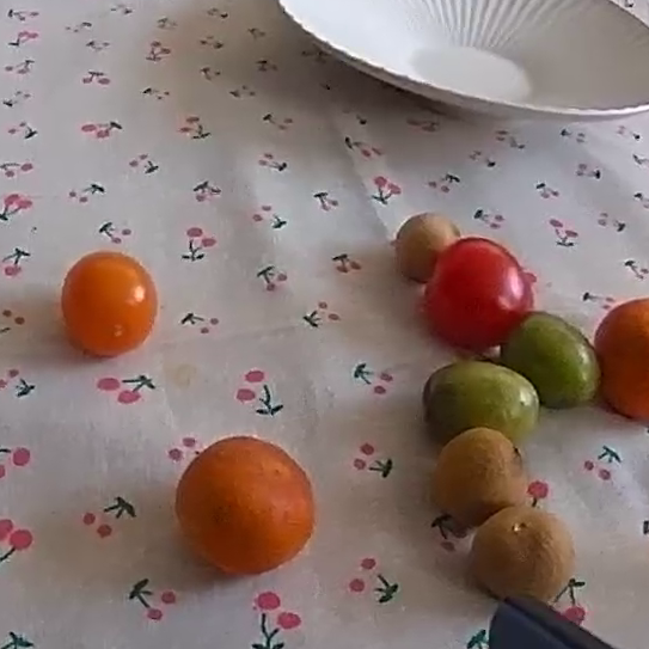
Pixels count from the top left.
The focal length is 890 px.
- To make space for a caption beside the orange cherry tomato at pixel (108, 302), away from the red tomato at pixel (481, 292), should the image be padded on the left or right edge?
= left
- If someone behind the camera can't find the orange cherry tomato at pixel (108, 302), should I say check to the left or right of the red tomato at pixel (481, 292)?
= left
